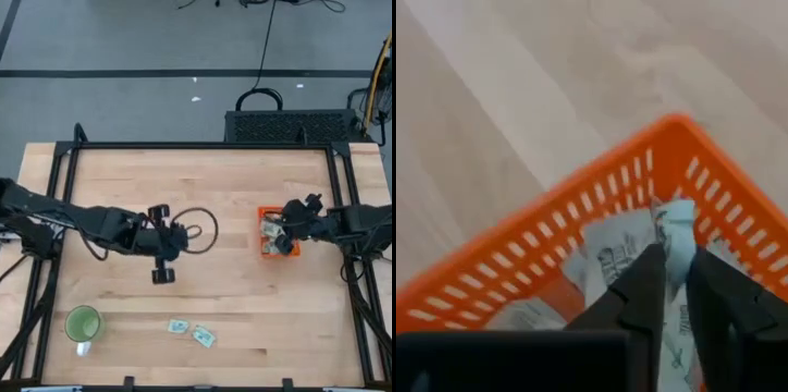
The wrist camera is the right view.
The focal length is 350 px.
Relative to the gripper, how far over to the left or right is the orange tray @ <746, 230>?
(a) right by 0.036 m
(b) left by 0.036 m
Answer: (a) right by 0.036 m
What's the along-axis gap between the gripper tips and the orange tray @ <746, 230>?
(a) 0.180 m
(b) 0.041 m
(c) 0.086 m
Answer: (b) 0.041 m
